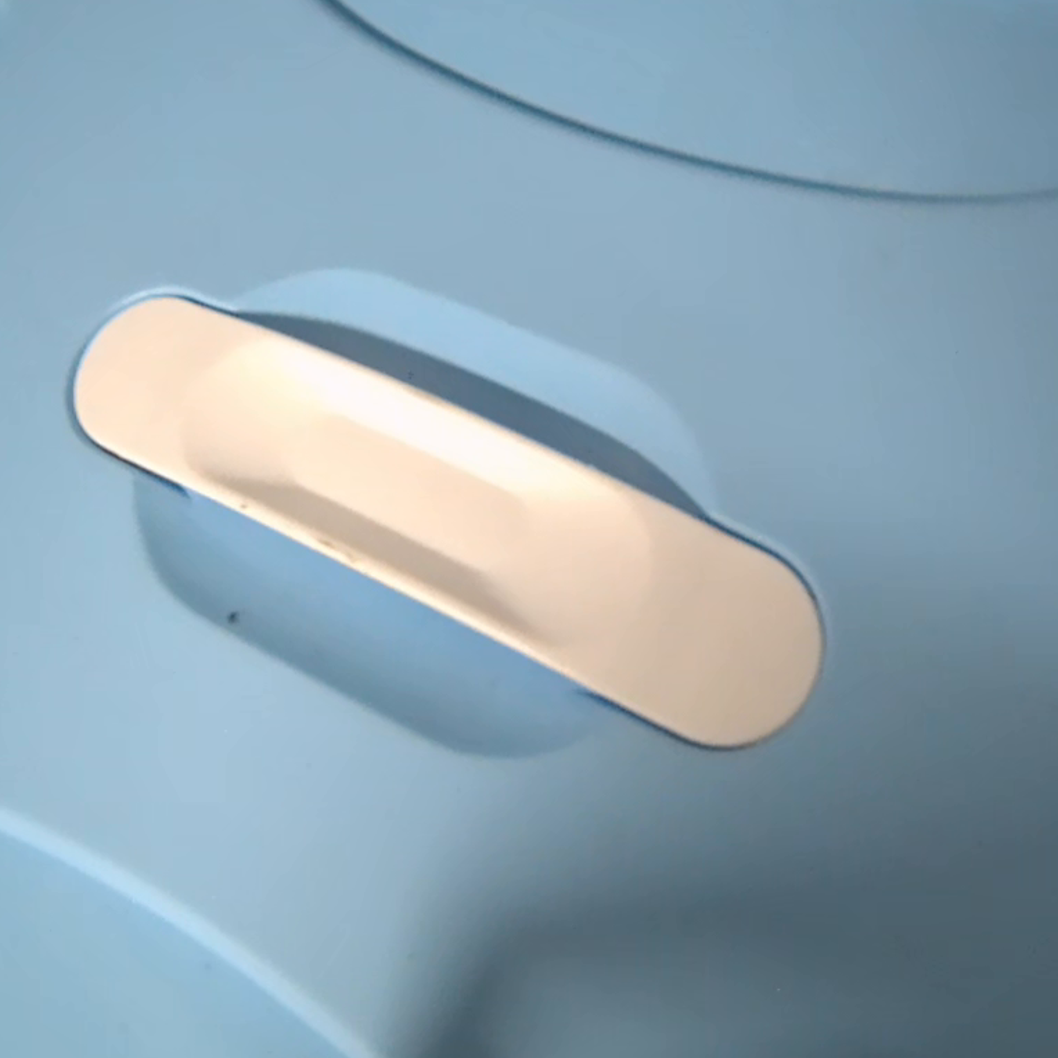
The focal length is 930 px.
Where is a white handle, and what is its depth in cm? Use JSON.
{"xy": [508, 535], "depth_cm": 11.8}
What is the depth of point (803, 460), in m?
0.117
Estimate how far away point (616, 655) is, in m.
0.112
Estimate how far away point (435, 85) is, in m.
0.143
